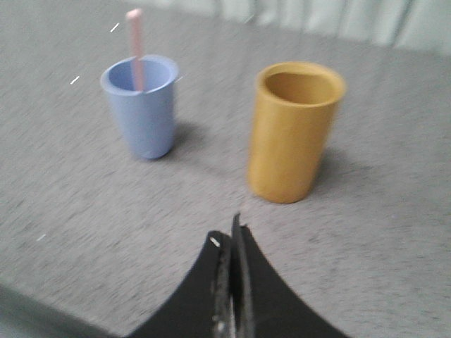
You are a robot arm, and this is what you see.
- 100 millimeters wide hole, the cup at 299,94 pass or not
- Yes.
- Tell me which of the pale pink chopstick at 134,15 and the cup at 299,94 sits nearer to the lens.
- The pale pink chopstick.
- Can u tell how long the cup at 299,94 is
Use millimeters. Roughly is fine.
- 151 millimeters.
